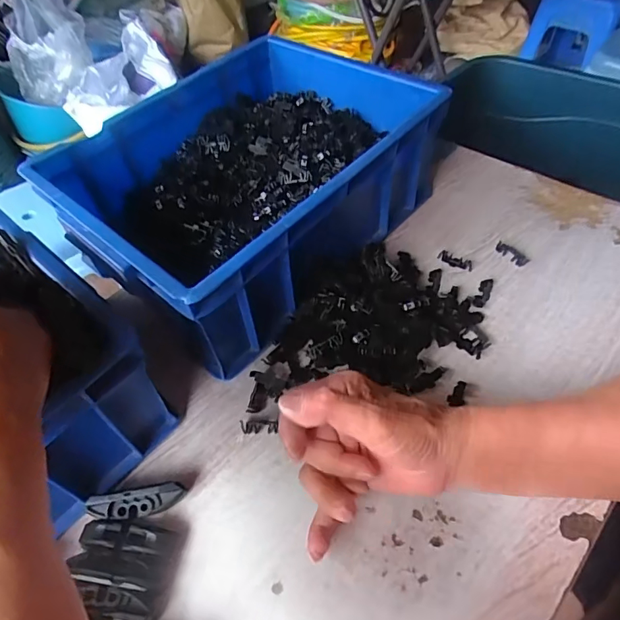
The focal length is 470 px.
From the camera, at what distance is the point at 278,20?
194.5 cm

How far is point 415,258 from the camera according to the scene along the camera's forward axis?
48.9cm

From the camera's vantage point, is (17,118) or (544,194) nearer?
(544,194)

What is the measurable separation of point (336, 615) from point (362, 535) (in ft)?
0.17

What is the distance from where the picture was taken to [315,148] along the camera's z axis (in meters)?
0.47

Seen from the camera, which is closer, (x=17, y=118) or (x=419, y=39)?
(x=17, y=118)

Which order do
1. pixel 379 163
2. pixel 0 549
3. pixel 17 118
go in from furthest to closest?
pixel 17 118 → pixel 379 163 → pixel 0 549

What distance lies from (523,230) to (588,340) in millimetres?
140

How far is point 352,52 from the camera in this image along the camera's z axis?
199.5cm

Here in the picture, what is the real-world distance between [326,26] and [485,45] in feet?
2.16

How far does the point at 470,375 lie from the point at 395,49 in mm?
2027

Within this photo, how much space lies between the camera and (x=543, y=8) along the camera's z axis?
1623mm

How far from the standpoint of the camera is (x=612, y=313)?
43.0cm

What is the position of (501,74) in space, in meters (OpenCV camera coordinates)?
(0.340, -0.419, 0.829)

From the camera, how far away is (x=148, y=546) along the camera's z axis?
0.32 m

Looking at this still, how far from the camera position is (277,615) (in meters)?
0.31

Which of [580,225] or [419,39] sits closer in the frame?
[580,225]

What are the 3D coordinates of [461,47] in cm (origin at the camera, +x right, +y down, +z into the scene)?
(62.5, -108.6, 192.0)

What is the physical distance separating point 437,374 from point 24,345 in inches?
12.09

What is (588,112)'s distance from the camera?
80.2 cm

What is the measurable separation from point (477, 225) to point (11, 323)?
44.4cm

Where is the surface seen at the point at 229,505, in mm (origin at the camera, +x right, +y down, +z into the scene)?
(-60, 145, 350)

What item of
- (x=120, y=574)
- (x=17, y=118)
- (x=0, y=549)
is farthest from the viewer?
(x=17, y=118)
